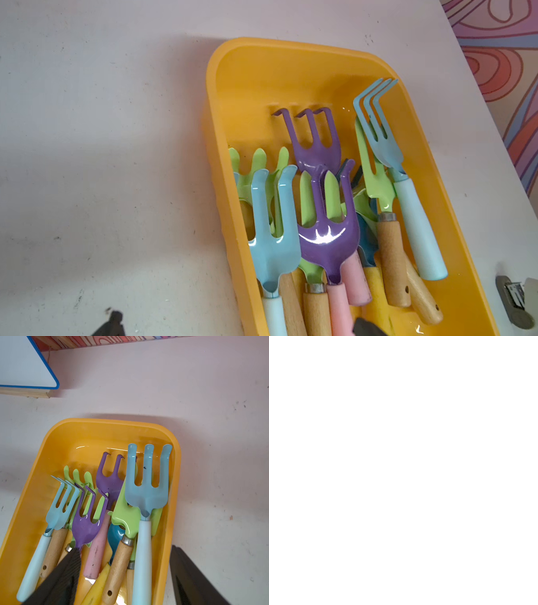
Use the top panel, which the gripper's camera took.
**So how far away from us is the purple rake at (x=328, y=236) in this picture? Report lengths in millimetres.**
The depth is 253 mm.

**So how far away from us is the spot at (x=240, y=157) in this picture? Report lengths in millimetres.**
The depth is 272 mm.

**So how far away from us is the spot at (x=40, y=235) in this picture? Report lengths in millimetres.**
The depth is 167 mm.

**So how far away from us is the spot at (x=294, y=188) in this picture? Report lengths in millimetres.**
The depth is 267 mm.

